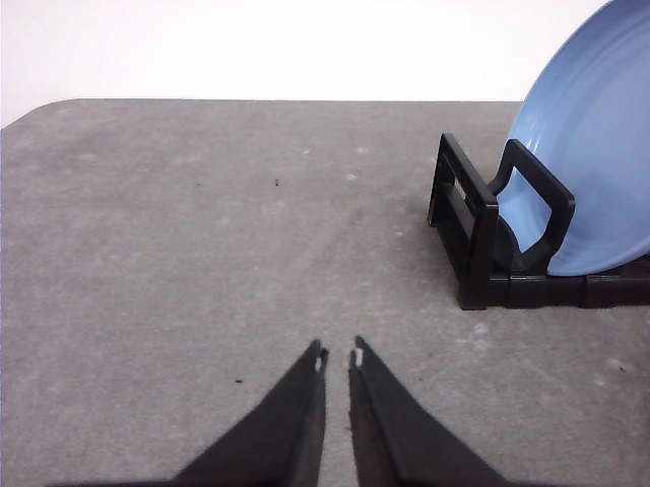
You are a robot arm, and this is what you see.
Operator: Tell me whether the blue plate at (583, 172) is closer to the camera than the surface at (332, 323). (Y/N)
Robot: N
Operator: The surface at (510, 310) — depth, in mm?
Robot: Looking through the camera, the surface at (510, 310) is about 310 mm away.
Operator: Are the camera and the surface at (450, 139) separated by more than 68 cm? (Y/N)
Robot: N
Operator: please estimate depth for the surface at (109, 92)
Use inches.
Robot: Looking through the camera, the surface at (109, 92) is about 27.2 in away.
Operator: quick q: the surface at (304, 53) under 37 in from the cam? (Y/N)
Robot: Y
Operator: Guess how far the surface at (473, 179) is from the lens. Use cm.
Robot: The surface at (473, 179) sits 29.9 cm from the camera.
